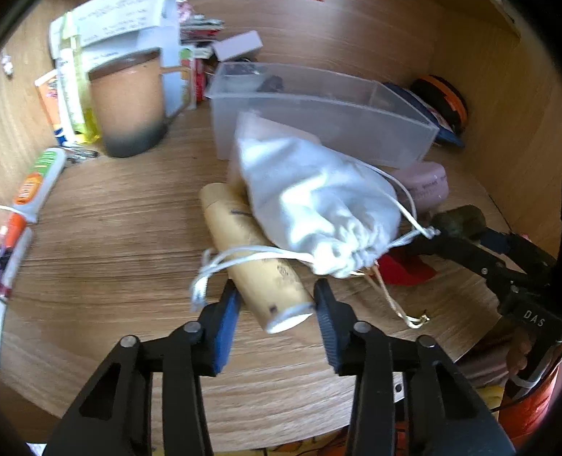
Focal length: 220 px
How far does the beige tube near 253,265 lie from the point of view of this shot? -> 10.9 centimeters.
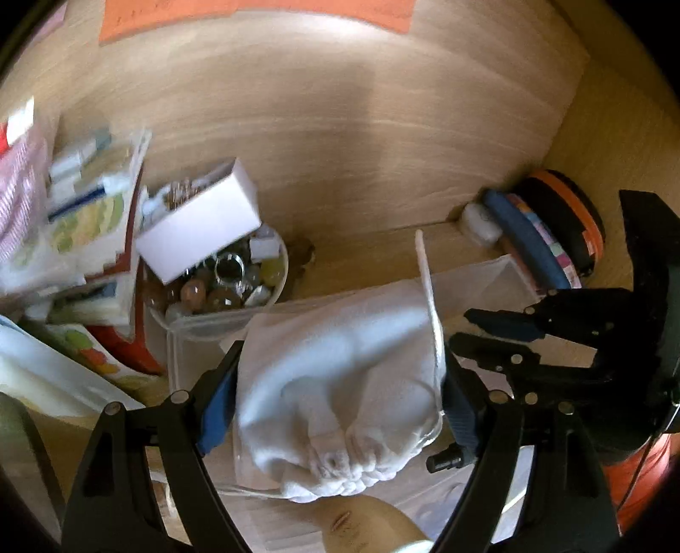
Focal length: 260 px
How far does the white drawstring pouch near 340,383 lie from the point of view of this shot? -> 9.0 centimeters.
